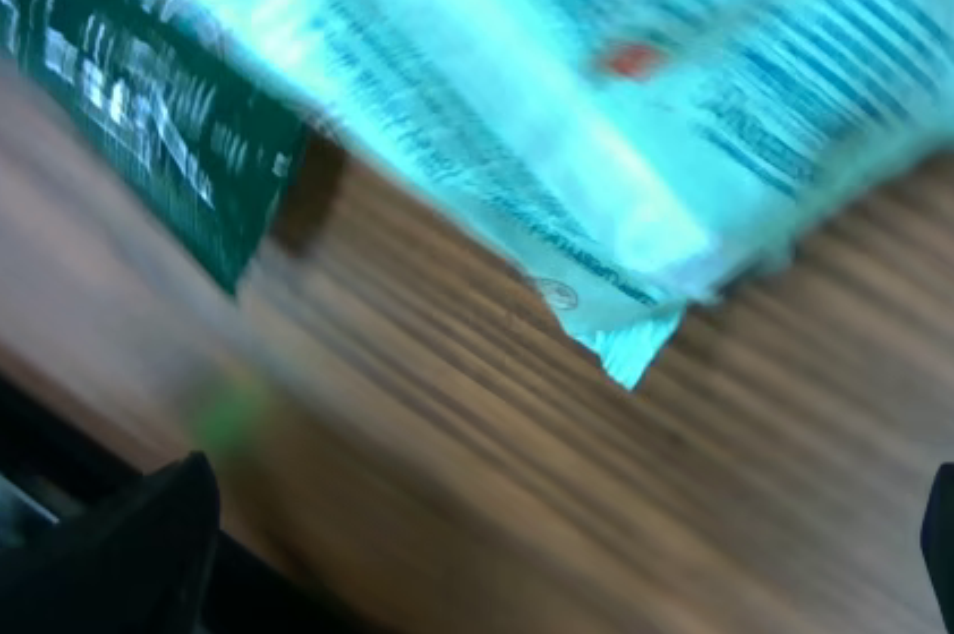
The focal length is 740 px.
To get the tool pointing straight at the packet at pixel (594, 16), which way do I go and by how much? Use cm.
right 0.3, up 5.9
